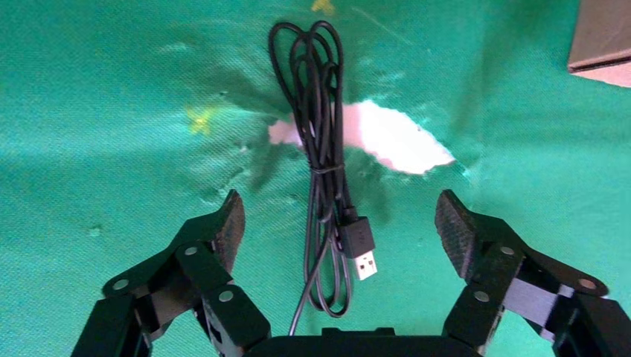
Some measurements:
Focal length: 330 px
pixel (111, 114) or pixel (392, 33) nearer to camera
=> Pixel (111, 114).
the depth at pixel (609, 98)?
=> I'd say 21.1 cm.
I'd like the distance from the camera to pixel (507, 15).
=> Pixel (507, 15) sits about 18.7 cm away.
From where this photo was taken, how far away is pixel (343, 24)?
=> The depth is 16.8 cm.
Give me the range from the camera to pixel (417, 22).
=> 17.7 cm from the camera.
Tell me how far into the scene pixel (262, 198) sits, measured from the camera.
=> Pixel (262, 198) sits about 17.1 cm away.
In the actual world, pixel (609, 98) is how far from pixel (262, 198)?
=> Close to 23.2 cm.
